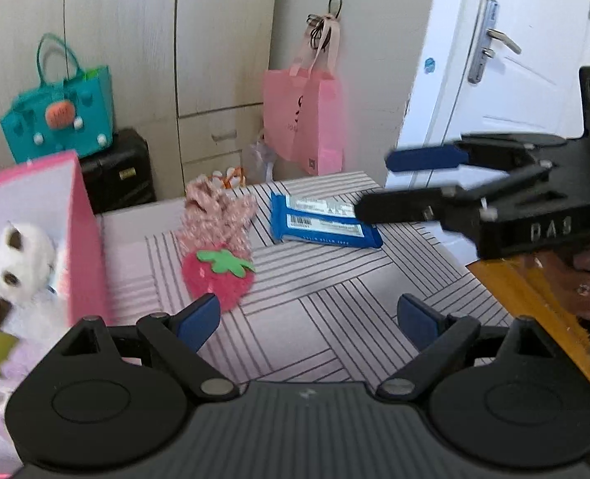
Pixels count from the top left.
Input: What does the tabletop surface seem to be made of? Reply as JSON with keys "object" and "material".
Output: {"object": "tabletop", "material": "wood or wood-look planks"}
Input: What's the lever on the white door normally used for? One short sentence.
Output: It's a handle used to open and close the door.
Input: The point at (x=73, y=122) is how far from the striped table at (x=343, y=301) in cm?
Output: 75.4 centimetres
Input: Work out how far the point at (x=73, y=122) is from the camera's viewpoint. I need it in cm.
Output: 58.3 centimetres
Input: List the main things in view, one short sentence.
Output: A red strawberry-like item with a green top, a pinkish fluffy item, a blue and white packet, a pink-edged box with white plush inside, a teal bag, a pink bag, a black case, cabinets, a white door and black gripper parts.
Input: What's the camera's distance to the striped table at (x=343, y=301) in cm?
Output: 29.5 centimetres
